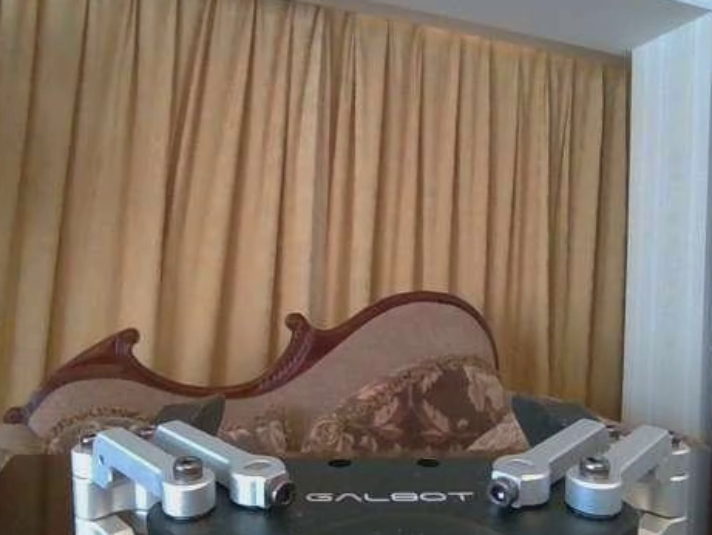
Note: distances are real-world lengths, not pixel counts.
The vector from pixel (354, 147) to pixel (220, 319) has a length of 99 centimetres.
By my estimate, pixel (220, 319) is 259 centimetres from the camera.
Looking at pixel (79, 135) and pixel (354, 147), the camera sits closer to pixel (79, 135).
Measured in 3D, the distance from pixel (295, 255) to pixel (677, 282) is 158 centimetres.
